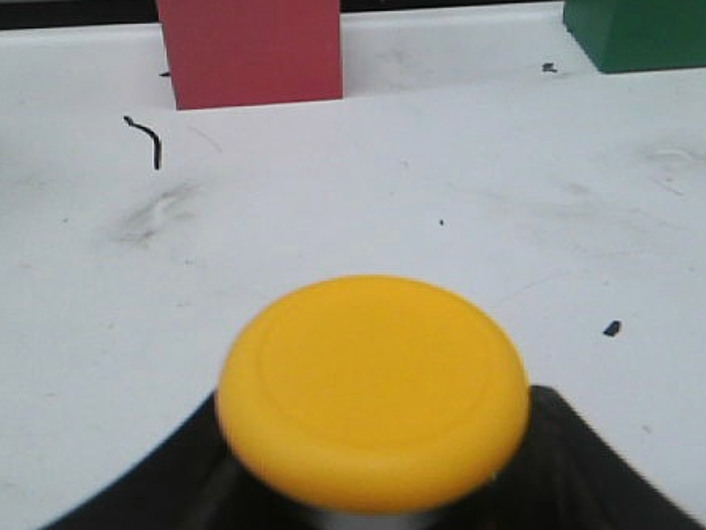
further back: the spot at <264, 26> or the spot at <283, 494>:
The spot at <264, 26>.
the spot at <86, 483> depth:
16.7cm.
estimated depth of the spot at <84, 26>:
32.4cm.
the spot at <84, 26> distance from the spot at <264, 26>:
10.3cm.
